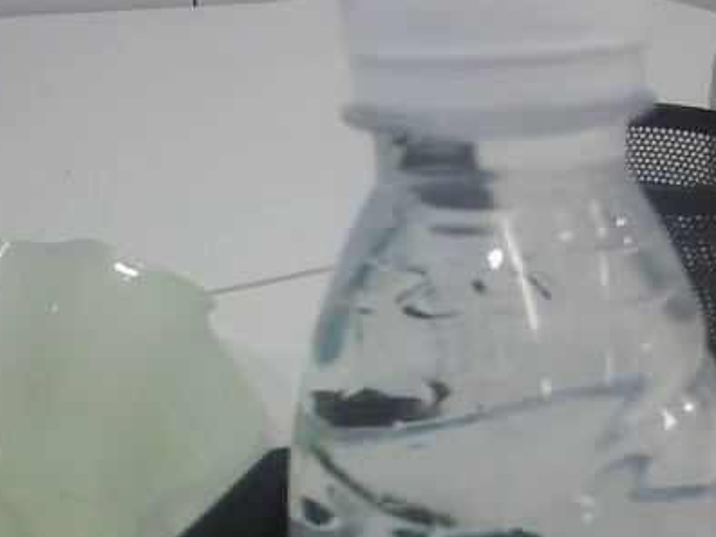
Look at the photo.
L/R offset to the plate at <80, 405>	Left 0.127 meters
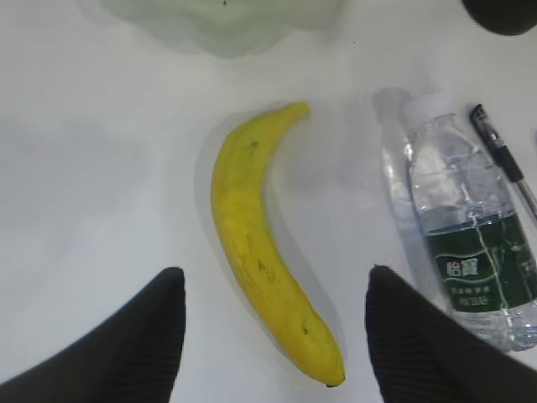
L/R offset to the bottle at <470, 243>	Right 0.126 meters
